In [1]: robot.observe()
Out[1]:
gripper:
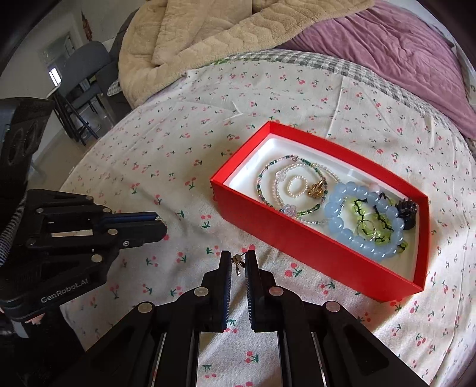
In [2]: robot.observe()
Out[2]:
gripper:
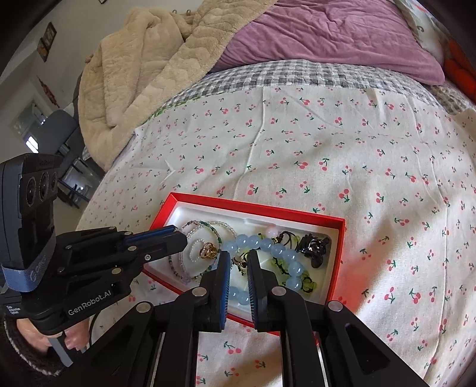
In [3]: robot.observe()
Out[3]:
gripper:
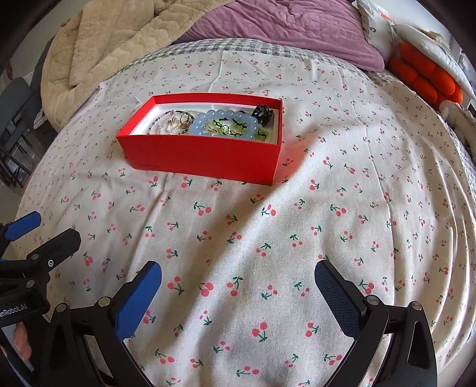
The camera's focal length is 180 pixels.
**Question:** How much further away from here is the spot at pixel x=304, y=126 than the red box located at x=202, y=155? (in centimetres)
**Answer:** How much farther the spot at pixel x=304, y=126 is than the red box located at x=202, y=155 from the camera: 6.8 cm.

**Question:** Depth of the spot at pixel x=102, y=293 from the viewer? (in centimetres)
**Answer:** The distance between the lens and the spot at pixel x=102, y=293 is 13.7 cm.

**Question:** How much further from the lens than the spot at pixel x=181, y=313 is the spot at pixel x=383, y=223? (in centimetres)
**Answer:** From the viewpoint, the spot at pixel x=383, y=223 is farther than the spot at pixel x=181, y=313 by approximately 3.3 cm.

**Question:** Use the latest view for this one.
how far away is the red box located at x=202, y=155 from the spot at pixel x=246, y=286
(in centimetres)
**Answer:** The 3D distance between the spot at pixel x=246, y=286 and the red box located at x=202, y=155 comes to 12.9 cm.

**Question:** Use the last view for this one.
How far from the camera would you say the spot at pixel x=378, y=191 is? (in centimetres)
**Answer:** Measured from the camera, the spot at pixel x=378, y=191 is 19.0 cm away.

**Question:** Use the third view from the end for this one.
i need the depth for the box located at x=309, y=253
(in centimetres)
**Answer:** In camera coordinates, the box located at x=309, y=253 has a depth of 12.5 cm.

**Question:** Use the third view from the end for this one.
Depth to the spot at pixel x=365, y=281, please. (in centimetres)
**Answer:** Along the camera's viewing axis, the spot at pixel x=365, y=281 is 10.4 cm out.

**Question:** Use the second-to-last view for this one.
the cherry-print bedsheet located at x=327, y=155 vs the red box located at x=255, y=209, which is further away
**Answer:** Between the cherry-print bedsheet located at x=327, y=155 and the red box located at x=255, y=209, the object deeper in the scene is the cherry-print bedsheet.

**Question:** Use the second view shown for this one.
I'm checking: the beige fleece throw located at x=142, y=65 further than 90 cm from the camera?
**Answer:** nope

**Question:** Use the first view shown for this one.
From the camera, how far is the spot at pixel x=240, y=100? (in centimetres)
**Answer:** In camera coordinates, the spot at pixel x=240, y=100 has a depth of 27.2 cm.

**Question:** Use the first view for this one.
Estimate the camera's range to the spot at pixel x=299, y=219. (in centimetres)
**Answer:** The estimated depth of the spot at pixel x=299, y=219 from the camera is 12.7 cm.

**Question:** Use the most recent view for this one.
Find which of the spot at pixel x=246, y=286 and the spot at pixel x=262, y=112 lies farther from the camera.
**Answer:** Of the pair the spot at pixel x=246, y=286 and the spot at pixel x=262, y=112, the one farther out is the spot at pixel x=262, y=112.

